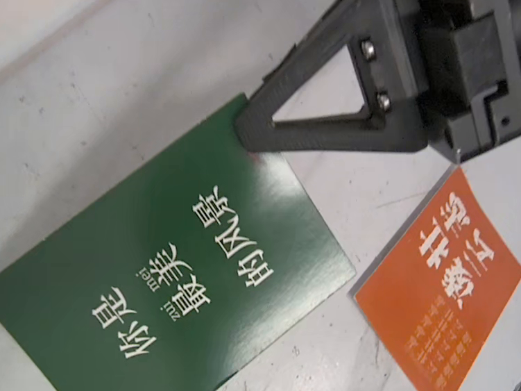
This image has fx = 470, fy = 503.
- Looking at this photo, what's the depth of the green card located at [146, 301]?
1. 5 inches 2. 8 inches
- 2. 8 inches
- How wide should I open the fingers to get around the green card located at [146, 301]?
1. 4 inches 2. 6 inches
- 1. 4 inches
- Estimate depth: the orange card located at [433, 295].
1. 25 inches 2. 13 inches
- 2. 13 inches
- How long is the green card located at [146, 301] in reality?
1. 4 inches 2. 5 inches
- 2. 5 inches
